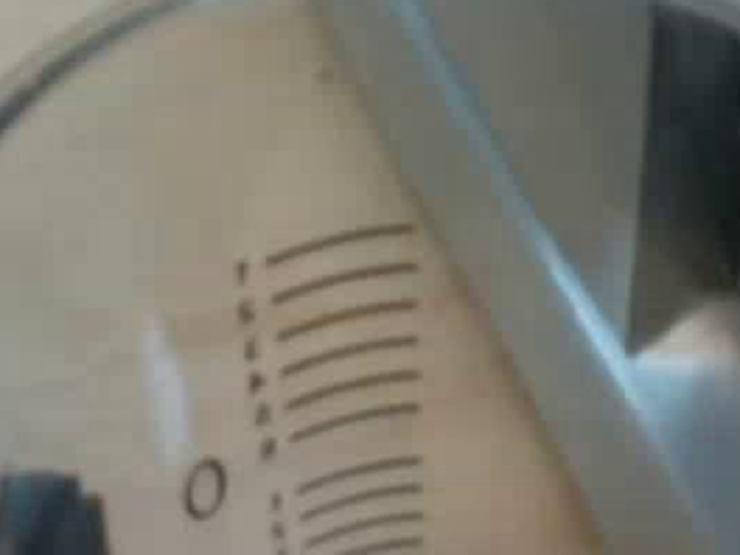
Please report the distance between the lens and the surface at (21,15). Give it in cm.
About 38.8cm from the camera.
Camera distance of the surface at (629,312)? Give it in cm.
Maybe 14.3cm.
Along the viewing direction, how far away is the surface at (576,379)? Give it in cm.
14.8cm or so.
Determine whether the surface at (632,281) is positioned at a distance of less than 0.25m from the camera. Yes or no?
yes
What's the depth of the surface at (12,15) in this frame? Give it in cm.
Roughly 38.8cm.
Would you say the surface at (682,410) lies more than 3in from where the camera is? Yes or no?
yes
